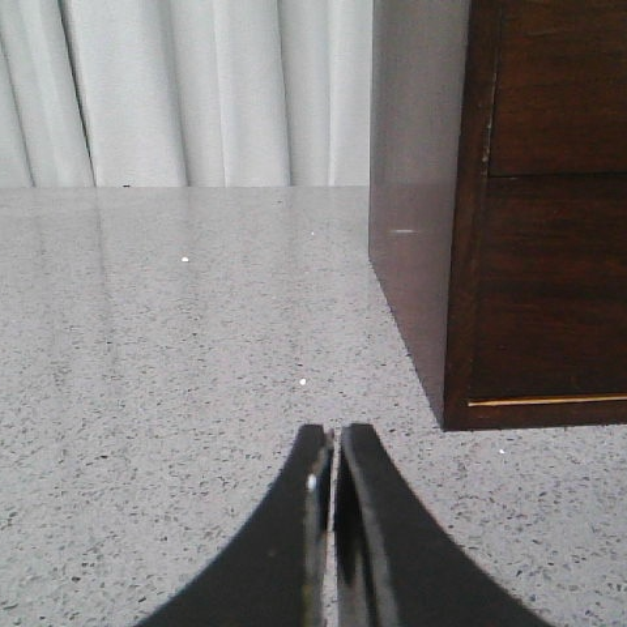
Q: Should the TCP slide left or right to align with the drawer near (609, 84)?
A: right
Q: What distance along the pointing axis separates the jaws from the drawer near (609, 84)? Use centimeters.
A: 15.4 centimeters
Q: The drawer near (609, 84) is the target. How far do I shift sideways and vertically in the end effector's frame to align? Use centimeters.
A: right by 10.5 centimeters; up by 5.8 centimeters
